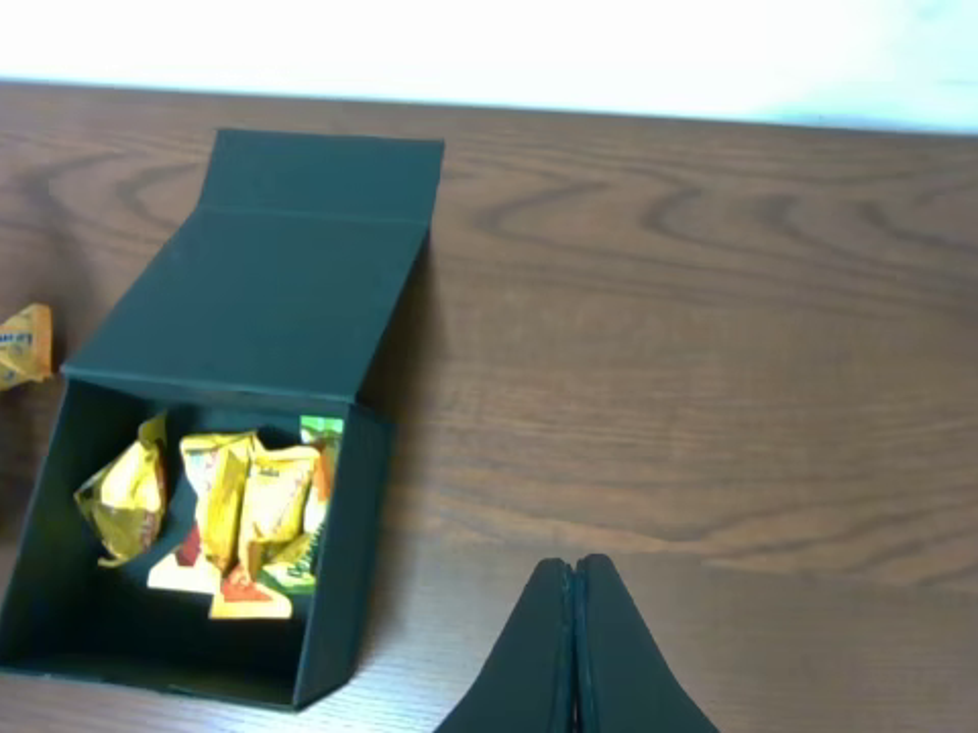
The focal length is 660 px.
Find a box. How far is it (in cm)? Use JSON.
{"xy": [233, 345], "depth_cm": 44.8}
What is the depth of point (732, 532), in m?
0.46
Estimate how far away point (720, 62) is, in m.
0.50
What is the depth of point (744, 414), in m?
0.48
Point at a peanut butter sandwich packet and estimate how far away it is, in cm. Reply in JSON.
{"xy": [192, 569], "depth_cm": 44.5}
